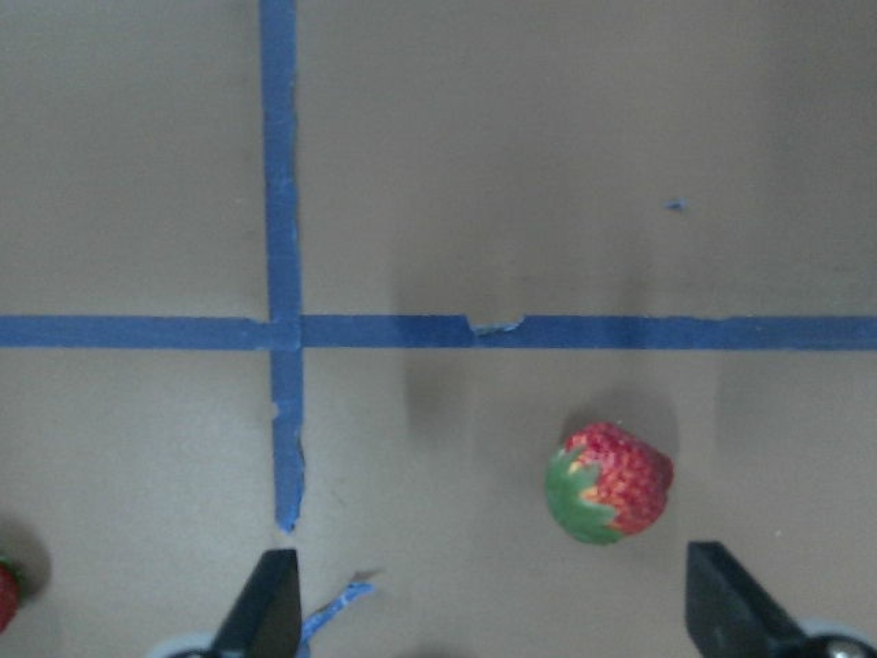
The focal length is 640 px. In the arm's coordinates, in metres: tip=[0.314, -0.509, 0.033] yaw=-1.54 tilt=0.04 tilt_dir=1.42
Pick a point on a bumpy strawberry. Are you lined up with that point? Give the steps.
Bumpy strawberry: pixel (607, 480)
Going straight down, the gripper lands at: (486, 507)
Error right in the image ≈ 0.032 m
Error up in the image ≈ 0.018 m
Image right, in the arm's axes = (cos(yaw), sin(yaw)) = (cos(-1.54), sin(-1.54)) = (0.031, -1.000)
Image up, in the arm's axes = (-sin(yaw), cos(yaw)) = (1.000, 0.031)
Move = error right · image right + error up · image up = 0.032 · (0.031, -1.000) + 0.018 · (1.000, 0.031) = (0.019, -0.031) m
New position = tip + move = (0.314, -0.509) + (0.019, -0.031) = (0.333, -0.540) m
Length of the move = √(0.019² + (-0.031)²) = 0.036 m
Lined up (within 0.02 m)? 0.036 ≥ 0.02, so no
